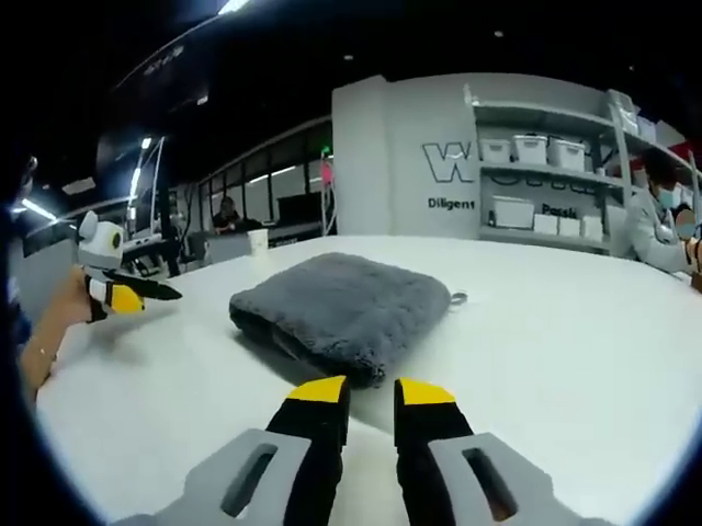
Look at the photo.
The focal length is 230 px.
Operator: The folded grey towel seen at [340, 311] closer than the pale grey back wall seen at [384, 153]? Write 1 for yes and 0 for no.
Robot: 1
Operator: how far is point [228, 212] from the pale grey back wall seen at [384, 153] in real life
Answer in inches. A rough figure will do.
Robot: About 83 in, straight-line.
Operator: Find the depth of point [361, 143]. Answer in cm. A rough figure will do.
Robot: I'd say 242 cm.
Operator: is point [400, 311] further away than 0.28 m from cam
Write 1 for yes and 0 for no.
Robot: 0
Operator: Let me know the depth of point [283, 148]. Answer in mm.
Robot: 3624 mm or so.
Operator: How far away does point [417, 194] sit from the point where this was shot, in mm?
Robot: That's 2470 mm.
